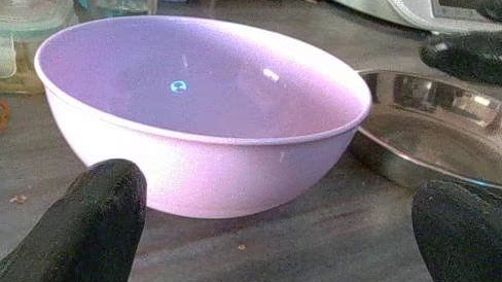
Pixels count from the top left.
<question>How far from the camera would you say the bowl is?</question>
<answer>~0.243m</answer>
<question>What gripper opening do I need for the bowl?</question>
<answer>~0.117m</answer>
